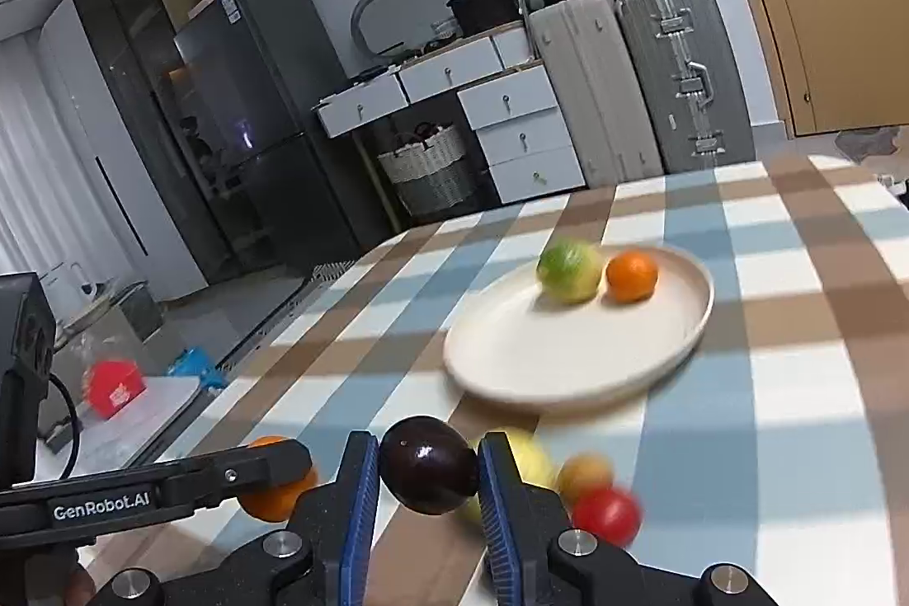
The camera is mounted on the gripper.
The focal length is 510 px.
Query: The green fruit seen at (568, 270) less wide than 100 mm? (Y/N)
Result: Y.
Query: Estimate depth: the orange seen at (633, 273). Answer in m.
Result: The depth is 0.363 m.
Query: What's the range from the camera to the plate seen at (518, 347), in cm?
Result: Around 39.2 cm.
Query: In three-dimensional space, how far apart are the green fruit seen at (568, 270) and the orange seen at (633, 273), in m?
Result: Around 0.053 m, point to point.
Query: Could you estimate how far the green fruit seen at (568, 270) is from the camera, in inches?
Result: I'd estimate 15.4 in.
